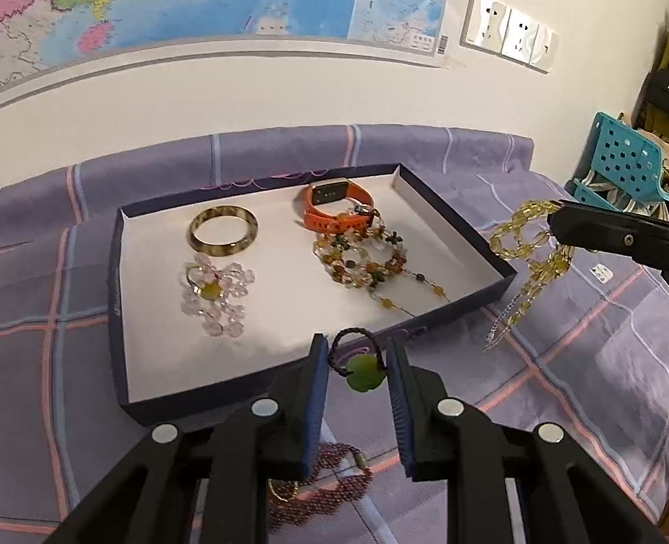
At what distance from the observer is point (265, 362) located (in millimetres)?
202

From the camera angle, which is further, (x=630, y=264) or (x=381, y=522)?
(x=630, y=264)

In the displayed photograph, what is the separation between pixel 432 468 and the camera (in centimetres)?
6.3

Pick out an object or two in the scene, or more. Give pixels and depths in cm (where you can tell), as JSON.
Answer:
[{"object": "orange watch", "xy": [335, 206]}, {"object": "mottled bangle", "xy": [223, 237]}, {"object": "dark blue tray", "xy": [118, 301], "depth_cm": 18.9}, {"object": "clear crystal bracelet", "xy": [215, 296]}, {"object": "green bead pendant", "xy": [365, 380], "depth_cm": 11.7}, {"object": "brown beaded bracelet", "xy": [362, 260]}]

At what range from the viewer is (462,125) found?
0.47 meters

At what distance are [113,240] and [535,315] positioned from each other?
36.1 centimetres

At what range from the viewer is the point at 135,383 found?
0.17m

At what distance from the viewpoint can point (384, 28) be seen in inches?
12.49

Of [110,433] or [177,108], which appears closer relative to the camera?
[110,433]

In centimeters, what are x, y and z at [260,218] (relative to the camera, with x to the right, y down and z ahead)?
(-6.9, -4.9, 30.1)

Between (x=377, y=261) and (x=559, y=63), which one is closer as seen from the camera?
(x=377, y=261)

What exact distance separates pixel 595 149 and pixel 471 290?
0.81 meters

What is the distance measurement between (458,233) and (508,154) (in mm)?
360

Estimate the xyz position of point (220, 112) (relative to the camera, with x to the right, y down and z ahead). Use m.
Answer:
(-0.127, -0.172, 0.319)

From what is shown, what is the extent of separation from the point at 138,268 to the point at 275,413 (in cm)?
22.0

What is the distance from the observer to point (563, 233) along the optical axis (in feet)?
0.42

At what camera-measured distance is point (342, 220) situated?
28.6cm

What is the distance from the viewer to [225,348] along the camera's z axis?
0.671 ft
